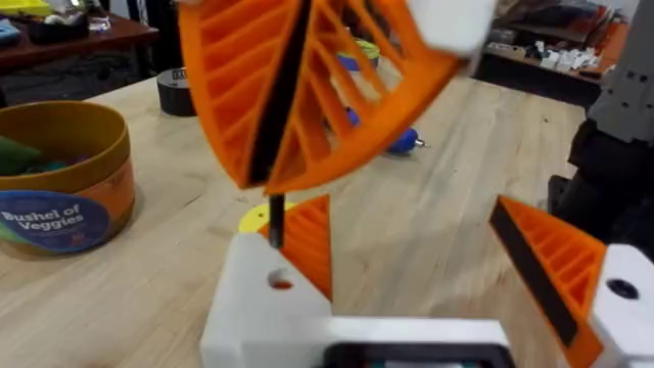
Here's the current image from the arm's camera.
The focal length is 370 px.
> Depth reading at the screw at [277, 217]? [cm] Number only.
11.4
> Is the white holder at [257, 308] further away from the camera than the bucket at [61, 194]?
no
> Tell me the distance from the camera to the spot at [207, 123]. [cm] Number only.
13.3
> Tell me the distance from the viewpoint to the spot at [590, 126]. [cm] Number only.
37.0
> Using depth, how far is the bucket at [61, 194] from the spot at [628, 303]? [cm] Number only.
36.9
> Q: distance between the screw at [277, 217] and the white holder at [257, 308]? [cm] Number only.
2.7
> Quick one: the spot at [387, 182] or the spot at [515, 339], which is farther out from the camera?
spot at [387, 182]
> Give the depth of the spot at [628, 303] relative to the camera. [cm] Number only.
14.0
